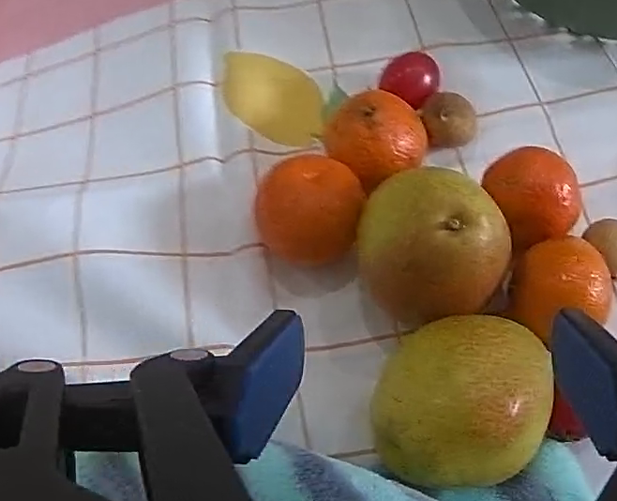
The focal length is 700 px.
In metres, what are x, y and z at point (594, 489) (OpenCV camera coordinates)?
(0.105, 0.095, 0.243)

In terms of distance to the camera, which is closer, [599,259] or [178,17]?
[599,259]

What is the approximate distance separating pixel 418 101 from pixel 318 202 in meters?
0.082

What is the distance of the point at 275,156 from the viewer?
32.6 centimetres

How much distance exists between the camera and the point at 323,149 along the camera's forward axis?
12.98 inches

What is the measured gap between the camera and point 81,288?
291 millimetres

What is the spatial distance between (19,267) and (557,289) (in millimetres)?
228

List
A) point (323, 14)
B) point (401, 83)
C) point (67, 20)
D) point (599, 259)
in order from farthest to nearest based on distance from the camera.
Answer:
point (67, 20), point (323, 14), point (401, 83), point (599, 259)

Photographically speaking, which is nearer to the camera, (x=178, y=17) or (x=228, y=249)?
(x=228, y=249)

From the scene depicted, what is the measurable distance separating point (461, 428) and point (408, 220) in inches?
2.97

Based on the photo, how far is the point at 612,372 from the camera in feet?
0.337

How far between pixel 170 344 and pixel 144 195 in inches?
3.02

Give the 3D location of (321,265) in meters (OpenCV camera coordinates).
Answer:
(0.005, 0.006, 0.300)

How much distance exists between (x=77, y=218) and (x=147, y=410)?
232mm

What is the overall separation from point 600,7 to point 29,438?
1.044 ft

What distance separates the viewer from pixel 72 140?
35.0 centimetres

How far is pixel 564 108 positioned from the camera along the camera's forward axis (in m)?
0.325

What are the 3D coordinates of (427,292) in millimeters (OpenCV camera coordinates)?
(42, 15, 249)

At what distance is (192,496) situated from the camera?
73 mm

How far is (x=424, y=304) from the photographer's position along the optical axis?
0.253 meters

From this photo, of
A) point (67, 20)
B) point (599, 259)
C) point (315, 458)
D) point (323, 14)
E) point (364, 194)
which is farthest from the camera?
point (67, 20)

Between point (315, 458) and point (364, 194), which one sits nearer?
point (315, 458)

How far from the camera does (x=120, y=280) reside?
289 millimetres
